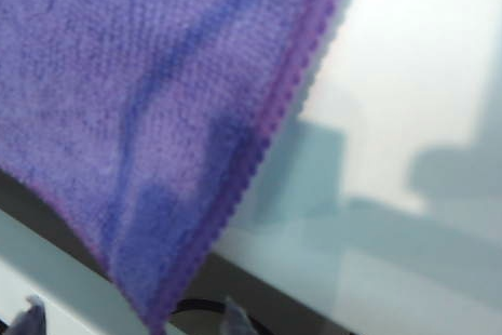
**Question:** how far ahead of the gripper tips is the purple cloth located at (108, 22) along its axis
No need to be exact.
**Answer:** 4 centimeters

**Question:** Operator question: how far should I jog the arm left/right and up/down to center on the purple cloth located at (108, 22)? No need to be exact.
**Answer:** left 1 centimeter / up 4 centimeters

